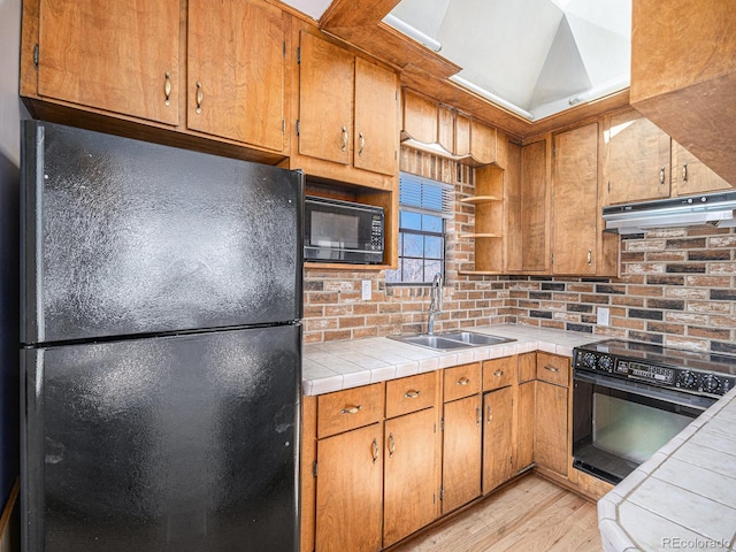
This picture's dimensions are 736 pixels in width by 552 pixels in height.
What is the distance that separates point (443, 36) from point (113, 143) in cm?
184

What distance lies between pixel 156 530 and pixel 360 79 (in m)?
2.03

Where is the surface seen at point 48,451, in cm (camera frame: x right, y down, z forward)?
(-77, 42, 87)

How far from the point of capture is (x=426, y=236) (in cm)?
281

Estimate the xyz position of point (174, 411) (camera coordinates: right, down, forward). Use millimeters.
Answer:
(-552, 385, 1032)

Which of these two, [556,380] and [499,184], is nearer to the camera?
[556,380]

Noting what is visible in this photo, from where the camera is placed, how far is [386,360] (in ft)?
5.95

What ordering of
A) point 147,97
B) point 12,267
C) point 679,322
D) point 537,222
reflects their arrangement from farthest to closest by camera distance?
point 537,222 > point 679,322 > point 147,97 > point 12,267

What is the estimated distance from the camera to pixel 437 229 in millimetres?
2887

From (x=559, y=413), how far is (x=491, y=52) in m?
2.36

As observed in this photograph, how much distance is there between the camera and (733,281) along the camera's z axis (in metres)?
2.17

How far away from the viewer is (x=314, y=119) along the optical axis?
1.75m

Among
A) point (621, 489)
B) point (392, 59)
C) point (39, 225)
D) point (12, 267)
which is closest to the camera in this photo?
point (621, 489)

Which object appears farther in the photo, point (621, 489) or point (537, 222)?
point (537, 222)

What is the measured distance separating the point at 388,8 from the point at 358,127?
0.53m

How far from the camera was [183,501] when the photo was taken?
3.45 ft

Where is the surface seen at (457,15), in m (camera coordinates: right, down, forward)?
(0.50, -1.45, 2.02)

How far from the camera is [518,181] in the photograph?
300 centimetres

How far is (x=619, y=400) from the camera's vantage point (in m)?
2.10

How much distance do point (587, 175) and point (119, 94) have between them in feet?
9.18

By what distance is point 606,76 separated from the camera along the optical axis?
2342 mm

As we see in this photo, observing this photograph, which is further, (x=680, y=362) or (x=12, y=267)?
(x=680, y=362)

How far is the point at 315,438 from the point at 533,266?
2.23 m
